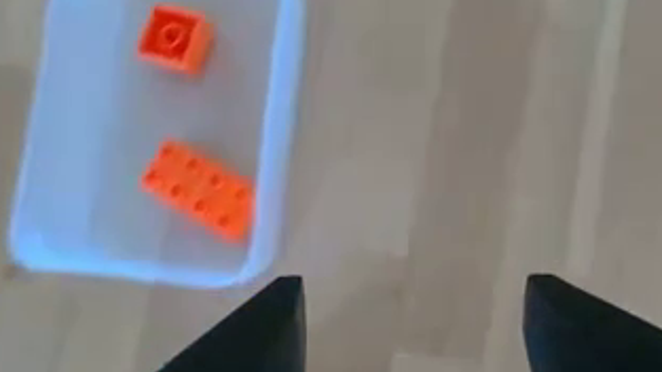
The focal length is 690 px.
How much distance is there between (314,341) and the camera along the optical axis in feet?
1.234

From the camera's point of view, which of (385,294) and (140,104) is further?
(140,104)

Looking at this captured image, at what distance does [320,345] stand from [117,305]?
0.121 metres

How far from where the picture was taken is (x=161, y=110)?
41.7 centimetres

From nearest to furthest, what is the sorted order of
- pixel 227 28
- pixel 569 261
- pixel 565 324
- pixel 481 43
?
pixel 565 324, pixel 569 261, pixel 481 43, pixel 227 28

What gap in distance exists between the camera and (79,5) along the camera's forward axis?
0.388 m

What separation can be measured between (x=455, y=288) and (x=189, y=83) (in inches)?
7.74

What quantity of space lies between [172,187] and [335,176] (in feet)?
0.294

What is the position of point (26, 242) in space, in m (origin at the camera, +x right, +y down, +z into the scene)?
(-0.153, 0.028, 0.352)

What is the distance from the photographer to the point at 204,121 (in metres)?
0.410

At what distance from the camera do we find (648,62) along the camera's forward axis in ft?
1.207

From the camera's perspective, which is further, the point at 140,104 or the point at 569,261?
the point at 140,104

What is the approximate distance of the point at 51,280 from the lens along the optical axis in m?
0.411

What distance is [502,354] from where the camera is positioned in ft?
1.169

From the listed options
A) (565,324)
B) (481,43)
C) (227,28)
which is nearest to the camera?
(565,324)

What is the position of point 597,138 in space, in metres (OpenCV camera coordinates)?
(0.144, -0.026, 0.366)

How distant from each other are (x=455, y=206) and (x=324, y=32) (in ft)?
0.418

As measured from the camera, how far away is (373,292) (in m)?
0.375

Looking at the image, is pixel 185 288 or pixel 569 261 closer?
pixel 569 261

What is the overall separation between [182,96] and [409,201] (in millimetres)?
149

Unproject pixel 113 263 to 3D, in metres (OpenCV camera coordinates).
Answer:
(-0.118, 0.042, 0.379)

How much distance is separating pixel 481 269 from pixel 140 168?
20.5 cm

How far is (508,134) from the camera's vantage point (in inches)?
14.78
